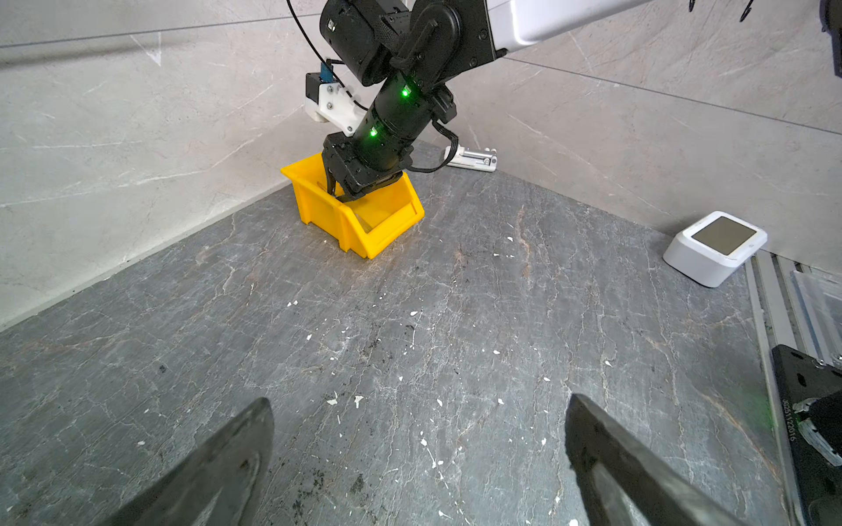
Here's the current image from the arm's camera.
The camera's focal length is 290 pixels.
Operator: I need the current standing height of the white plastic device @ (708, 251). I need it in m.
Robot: It's 0.050 m tall.
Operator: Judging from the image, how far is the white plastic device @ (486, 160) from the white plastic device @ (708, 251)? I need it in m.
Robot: About 0.390 m apart.
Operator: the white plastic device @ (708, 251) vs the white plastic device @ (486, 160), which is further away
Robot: Looks like the white plastic device @ (486, 160).
